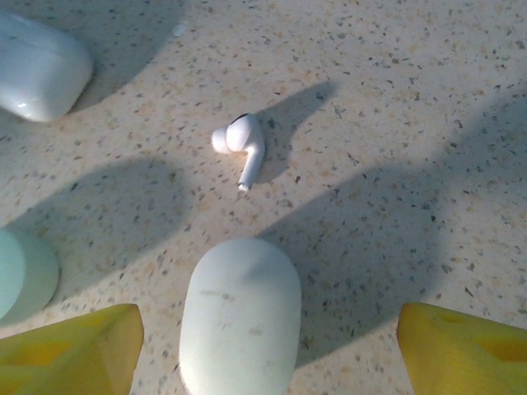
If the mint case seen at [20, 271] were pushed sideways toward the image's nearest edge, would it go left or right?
left
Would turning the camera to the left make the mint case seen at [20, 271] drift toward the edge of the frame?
no
